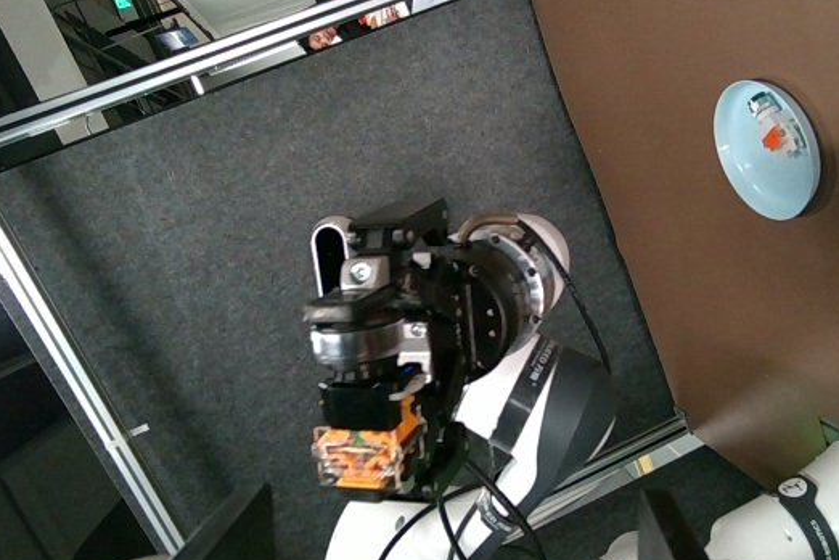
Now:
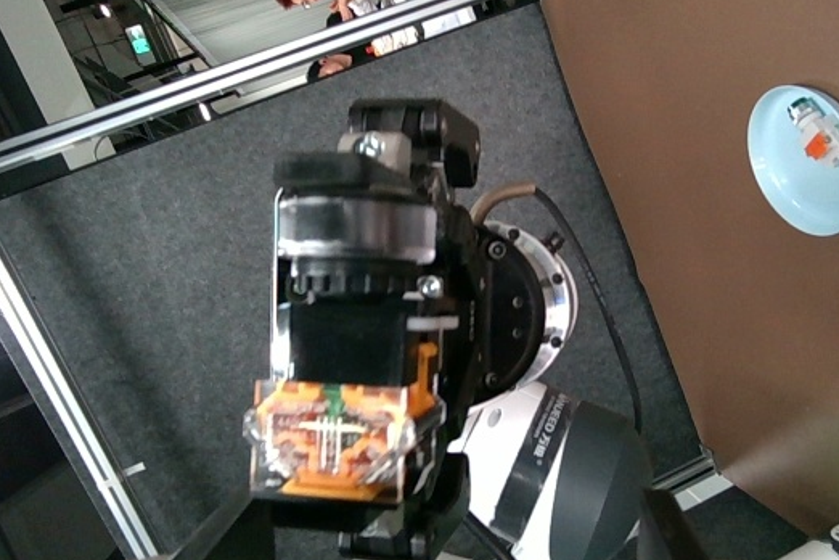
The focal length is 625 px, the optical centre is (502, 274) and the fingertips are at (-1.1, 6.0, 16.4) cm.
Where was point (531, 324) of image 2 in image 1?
[502, 326]
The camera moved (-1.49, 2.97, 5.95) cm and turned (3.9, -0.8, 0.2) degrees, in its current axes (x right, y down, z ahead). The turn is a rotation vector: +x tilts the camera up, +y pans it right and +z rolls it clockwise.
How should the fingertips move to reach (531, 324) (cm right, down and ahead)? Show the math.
In image 1: (502, 326)
Lens distortion: small
Without the rotation = (502, 326) rotated by (-3.9, 0.8, -0.2) degrees = (511, 369)
Disparity in y = 369 - 324 = 45 px
Pixels from centre = 369 - 274 = 95 px
Depth = (focal length × move down - pixels from centre × move ahead) / disparity = (625 × 2.97 - 95 × 5.95) / 45 = (1856.25 - 565.25) / 45 = 1291 / 45 = 28.7 cm
Right of the camera = (x - centre x) × depth / focal length = (531 - 502) × 28.7 / 625 = 1.3 cm
Down from the camera = (y - centre y) × depth / focal length = (324 - 274) × 28.7 / 625 = 2.3 cm
From the fingertips = (right, down, depth) - fingertips = (1.3, 2.3, 28.7) - (-1.1, 6.0, 16.4) = (2.4, -3.7, 12.3) cm
If I closed now, would that point be between the fingertips? no
